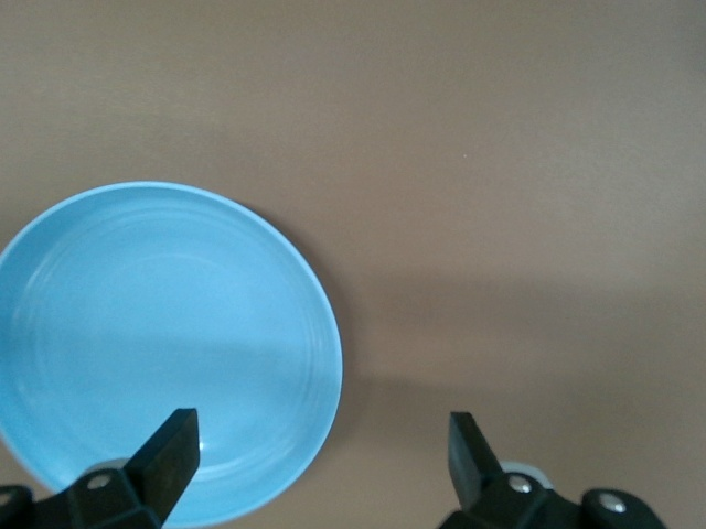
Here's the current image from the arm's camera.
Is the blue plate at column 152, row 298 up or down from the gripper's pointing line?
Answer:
up
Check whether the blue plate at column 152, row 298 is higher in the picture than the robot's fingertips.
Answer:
yes
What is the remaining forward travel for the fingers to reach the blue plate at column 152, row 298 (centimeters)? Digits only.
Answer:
8.5
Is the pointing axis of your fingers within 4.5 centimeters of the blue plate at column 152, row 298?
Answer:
no
